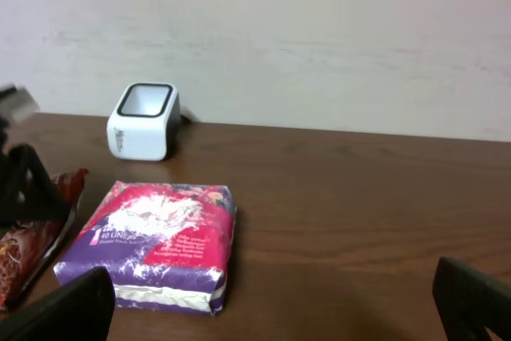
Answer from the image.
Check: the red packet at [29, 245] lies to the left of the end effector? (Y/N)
Y
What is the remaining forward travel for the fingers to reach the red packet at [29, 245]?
Approx. 0.155 m
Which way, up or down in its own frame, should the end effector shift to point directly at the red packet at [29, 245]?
Down
